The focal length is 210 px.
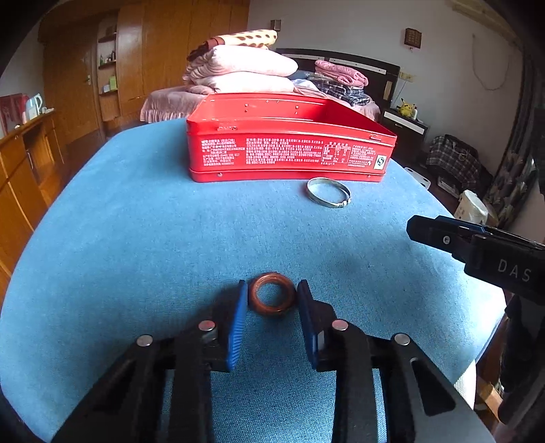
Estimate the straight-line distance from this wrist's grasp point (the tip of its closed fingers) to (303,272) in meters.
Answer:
0.025

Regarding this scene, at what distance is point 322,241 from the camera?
0.538ft

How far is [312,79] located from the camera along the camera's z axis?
5.133ft

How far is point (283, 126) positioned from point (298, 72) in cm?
274.9

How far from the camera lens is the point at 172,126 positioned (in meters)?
0.367

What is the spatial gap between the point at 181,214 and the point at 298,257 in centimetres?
10.8

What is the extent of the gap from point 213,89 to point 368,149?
1108mm

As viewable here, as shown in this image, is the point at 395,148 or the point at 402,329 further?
the point at 395,148

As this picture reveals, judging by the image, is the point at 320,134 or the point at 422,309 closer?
the point at 422,309

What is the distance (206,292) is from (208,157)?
13.5 centimetres

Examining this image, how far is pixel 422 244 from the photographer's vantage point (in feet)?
0.562

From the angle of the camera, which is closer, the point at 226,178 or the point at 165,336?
the point at 165,336

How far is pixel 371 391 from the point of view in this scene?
42mm

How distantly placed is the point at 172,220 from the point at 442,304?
0.794ft

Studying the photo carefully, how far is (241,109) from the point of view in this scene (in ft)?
1.167

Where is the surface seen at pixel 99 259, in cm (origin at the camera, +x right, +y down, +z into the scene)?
(-14.3, 2.3, 12.8)

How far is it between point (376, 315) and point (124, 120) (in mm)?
3586

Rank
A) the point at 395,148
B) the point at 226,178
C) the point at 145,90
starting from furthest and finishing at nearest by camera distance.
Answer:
1. the point at 145,90
2. the point at 395,148
3. the point at 226,178

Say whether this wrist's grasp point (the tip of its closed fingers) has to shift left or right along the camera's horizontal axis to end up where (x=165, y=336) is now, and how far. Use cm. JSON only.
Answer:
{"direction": "left", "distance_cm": 6.2}

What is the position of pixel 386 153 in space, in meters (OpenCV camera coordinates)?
(0.142, -0.098, 0.220)

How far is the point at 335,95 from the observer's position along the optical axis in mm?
1471

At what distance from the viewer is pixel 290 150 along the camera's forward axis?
204 millimetres

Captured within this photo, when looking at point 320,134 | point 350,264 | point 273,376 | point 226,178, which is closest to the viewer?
point 273,376

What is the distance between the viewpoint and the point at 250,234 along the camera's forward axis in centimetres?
16.4

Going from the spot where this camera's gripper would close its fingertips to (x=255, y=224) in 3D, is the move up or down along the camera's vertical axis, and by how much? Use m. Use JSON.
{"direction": "up", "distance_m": 0.041}

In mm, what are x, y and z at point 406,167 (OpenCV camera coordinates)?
(1284, -619, 1637)

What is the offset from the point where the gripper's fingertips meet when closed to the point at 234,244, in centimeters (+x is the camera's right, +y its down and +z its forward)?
(-2.8, -2.6, 2.5)
